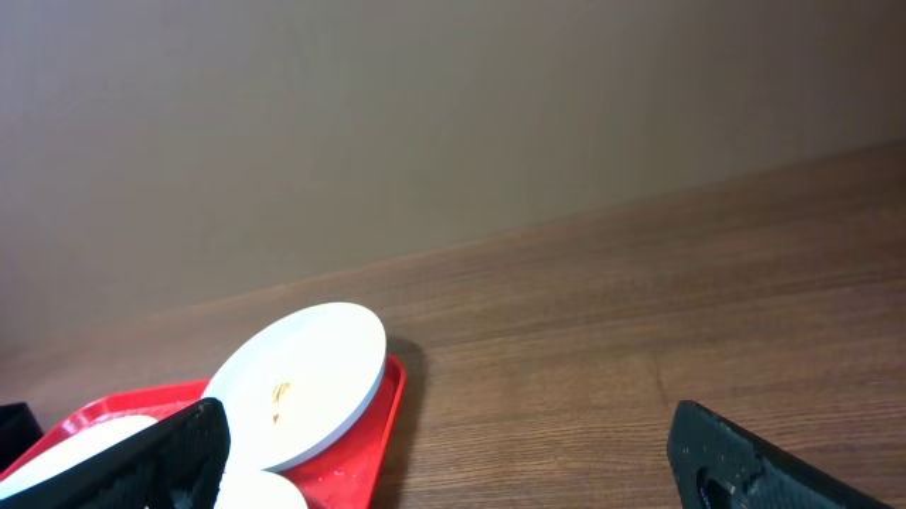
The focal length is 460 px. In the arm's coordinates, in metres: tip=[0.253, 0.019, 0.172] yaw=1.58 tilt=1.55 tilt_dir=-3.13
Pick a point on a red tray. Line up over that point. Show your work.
Red tray: at (371, 441)
Where the gripper would land: below the image
Offset right in the image ≈ -0.117 m
Offset up in the image ≈ 0.182 m
Image right, in the arm's axes = (cos(yaw), sin(yaw)) = (cos(1.58), sin(1.58)) = (-0.009, 1.000)
Image up, in the arm's axes = (-sin(yaw), cos(yaw)) = (-1.000, -0.009)
Move = offset right · image right + offset up · image up = -0.117 · (-0.009, 1.000) + 0.182 · (-1.000, -0.009) = (-0.181, -0.119) m
Goal = tip + move = (0.253, 0.019) + (-0.181, -0.119) = (0.072, -0.100) m
Length of the move = √((-0.181)² + (-0.119)²) = 0.217 m
Already lined up (within 0.02 m)? 0.217 ≥ 0.02, so no
